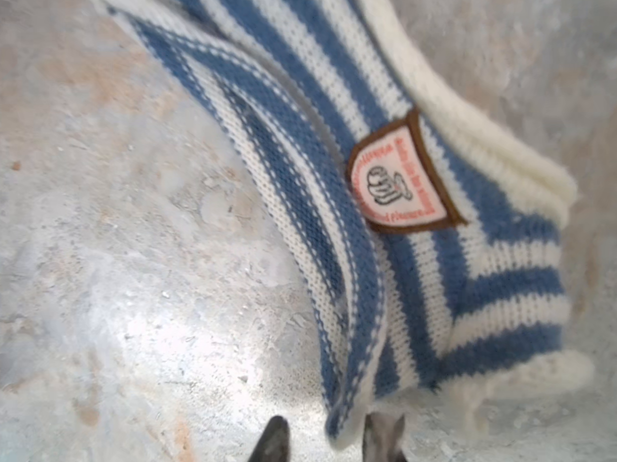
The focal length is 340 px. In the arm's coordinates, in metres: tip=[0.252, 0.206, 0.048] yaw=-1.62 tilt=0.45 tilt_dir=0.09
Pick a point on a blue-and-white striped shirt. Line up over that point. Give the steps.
Blue-and-white striped shirt: pixel (377, 189)
Spot straight below the gripper: (321, 387)
Error right in the picture ≈ 0.019 m
Error up in the picture ≈ 0.066 m
Picture right, in the arm's axes = (cos(yaw), sin(yaw)) = (cos(-1.62), sin(-1.62)) = (-0.049, -0.999)
Picture up, in the arm's axes = (-sin(yaw), cos(yaw)) = (0.999, -0.049)
Move = error right × picture right + error up × picture up = 0.019 × (-0.049, -0.999) + 0.066 × (0.999, -0.049) = (0.065, -0.022) m
New position = tip + move = (0.252, 0.206) + (0.065, -0.022) = (0.317, 0.184) m
Length of the move = √(0.065² + (-0.022)²) = 0.069 m
Lined up to begin with (within 0.02 m)? 0.069 ≥ 0.02, so no
